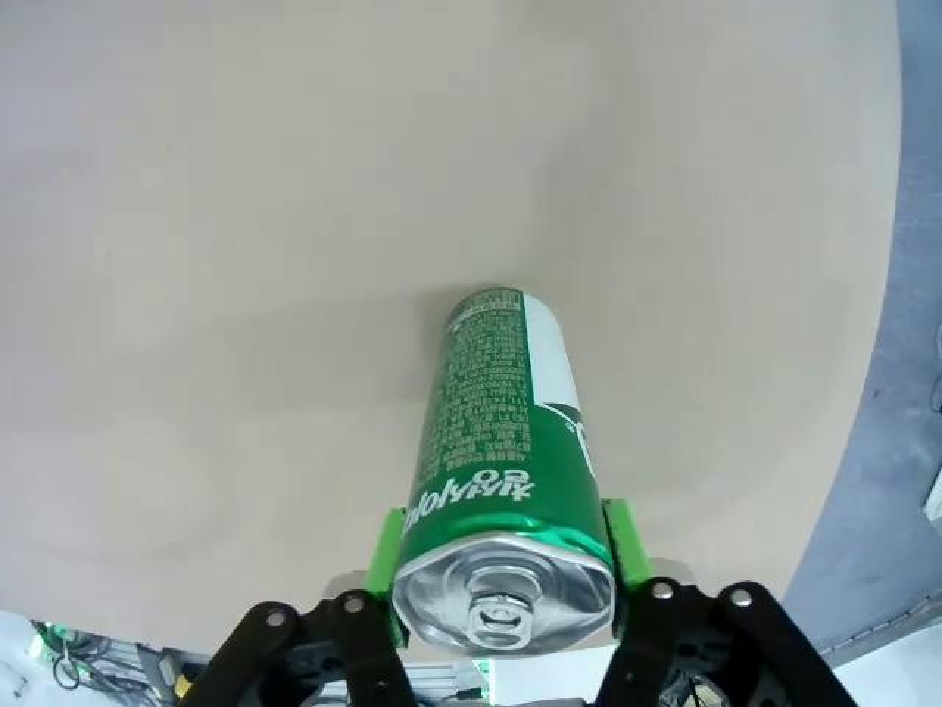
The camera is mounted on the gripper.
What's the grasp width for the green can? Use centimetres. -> 4.1
